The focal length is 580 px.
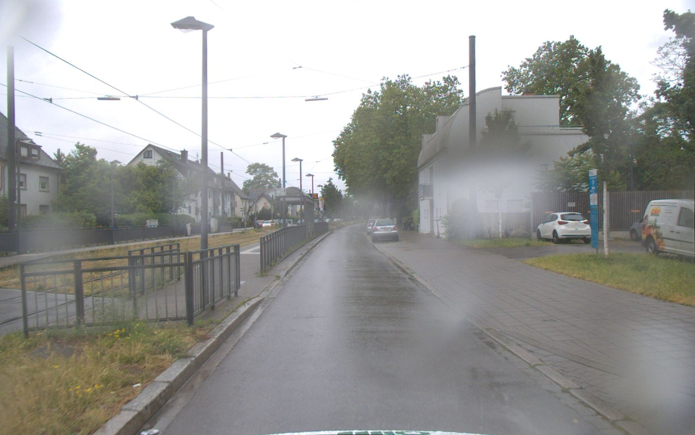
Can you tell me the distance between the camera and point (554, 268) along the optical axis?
16.0 metres

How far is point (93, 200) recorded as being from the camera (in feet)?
199

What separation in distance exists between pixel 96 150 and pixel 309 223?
3765 cm

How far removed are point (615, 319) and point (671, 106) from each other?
222 inches

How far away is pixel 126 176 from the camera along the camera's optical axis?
61.4 meters

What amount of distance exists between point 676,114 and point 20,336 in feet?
39.3

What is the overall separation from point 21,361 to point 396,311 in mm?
5936

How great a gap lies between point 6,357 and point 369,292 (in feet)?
25.2

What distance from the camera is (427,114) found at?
57.5 m

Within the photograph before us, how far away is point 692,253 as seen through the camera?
660 inches

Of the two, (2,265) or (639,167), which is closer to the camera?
(2,265)

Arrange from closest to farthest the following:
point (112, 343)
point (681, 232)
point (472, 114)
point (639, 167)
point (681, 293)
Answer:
point (112, 343) < point (681, 293) < point (681, 232) < point (472, 114) < point (639, 167)

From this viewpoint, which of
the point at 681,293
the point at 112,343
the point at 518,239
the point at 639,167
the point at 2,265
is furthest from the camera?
the point at 639,167

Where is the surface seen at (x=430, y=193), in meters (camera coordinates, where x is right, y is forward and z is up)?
(5.99, 45.49, 1.56)

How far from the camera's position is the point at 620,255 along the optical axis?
17.3 meters

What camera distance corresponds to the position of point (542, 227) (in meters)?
30.5

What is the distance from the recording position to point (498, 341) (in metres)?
7.61

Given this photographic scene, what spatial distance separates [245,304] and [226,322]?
1.84 m

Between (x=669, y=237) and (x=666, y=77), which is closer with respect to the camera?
(x=666, y=77)

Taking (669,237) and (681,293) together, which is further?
(669,237)

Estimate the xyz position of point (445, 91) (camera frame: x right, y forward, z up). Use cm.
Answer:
(1038, 6559, 1306)

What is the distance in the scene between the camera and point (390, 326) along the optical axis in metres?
8.53

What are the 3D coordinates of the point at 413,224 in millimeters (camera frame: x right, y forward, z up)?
(6678, 64868, -1134)
